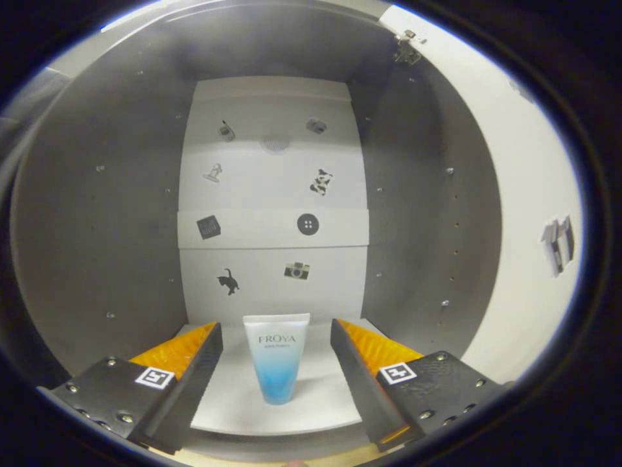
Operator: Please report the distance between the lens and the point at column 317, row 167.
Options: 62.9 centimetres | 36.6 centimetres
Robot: 36.6 centimetres
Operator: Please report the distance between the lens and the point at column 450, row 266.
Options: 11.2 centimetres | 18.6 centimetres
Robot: 18.6 centimetres
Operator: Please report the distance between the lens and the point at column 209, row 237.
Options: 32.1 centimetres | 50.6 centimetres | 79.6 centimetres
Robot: 32.1 centimetres
